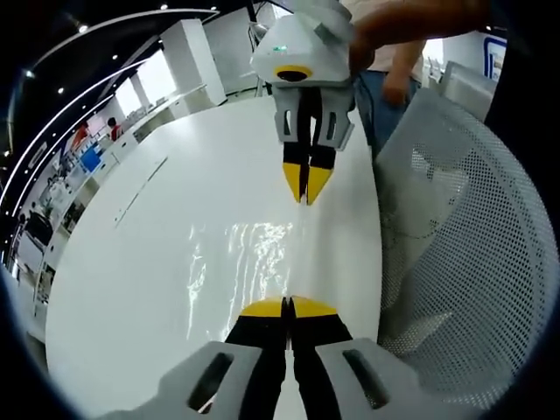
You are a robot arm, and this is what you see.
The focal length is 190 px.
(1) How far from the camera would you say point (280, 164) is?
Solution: 13.7 inches
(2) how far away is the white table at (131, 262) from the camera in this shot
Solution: 10.2 inches
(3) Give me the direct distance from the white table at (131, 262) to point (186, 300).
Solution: 7.1 inches
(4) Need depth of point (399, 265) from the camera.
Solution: 7.1 inches
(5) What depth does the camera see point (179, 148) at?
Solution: 22.0 inches
